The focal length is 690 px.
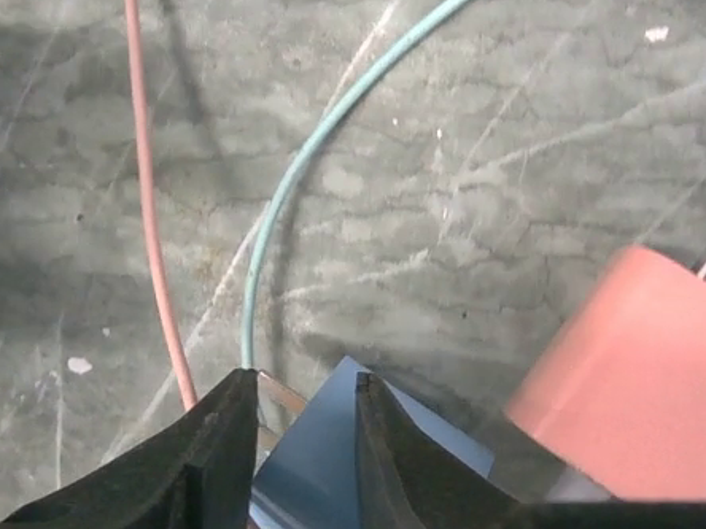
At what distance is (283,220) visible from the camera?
174mm

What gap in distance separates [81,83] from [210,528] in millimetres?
135

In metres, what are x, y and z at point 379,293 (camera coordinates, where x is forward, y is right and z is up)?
(0.171, 0.006, -0.007)

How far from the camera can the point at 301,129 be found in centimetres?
16.9

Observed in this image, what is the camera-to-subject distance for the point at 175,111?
0.582 feet

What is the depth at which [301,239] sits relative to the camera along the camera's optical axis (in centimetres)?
17.4

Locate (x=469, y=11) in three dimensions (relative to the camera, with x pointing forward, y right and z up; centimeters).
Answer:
(15.4, 2.5, 5.5)

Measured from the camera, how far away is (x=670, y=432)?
0.12 m

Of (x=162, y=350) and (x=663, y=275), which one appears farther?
(x=162, y=350)

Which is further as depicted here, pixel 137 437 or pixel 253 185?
pixel 137 437

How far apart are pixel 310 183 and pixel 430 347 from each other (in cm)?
5.0

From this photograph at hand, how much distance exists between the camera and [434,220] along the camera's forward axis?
16.4 centimetres

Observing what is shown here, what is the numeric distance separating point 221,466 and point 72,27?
0.438 ft

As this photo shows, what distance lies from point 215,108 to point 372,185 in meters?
0.04

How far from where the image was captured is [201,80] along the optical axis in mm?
174

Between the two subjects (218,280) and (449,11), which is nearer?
(449,11)

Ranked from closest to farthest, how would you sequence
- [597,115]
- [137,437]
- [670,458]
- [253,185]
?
[670,458] → [597,115] → [253,185] → [137,437]

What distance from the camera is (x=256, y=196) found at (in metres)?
0.17

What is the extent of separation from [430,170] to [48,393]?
0.441ft

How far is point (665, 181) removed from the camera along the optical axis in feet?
0.49

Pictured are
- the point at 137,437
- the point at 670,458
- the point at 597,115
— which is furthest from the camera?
the point at 137,437

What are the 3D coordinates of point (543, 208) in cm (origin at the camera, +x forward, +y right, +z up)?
(15.7, 4.2, 1.2)

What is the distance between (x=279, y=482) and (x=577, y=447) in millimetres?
56
